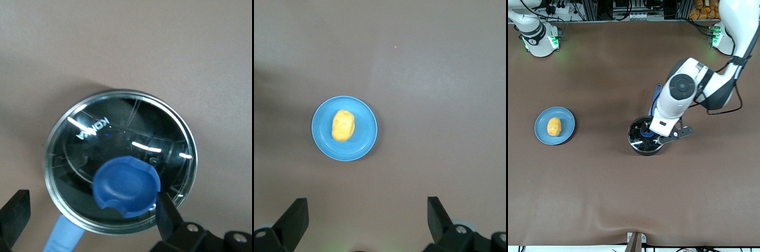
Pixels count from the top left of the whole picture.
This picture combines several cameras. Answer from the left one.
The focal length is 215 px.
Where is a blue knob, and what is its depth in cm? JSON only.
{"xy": [127, 186], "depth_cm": 19.9}
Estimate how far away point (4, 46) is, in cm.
28.7
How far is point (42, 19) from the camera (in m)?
0.282
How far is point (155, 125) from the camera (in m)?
0.253
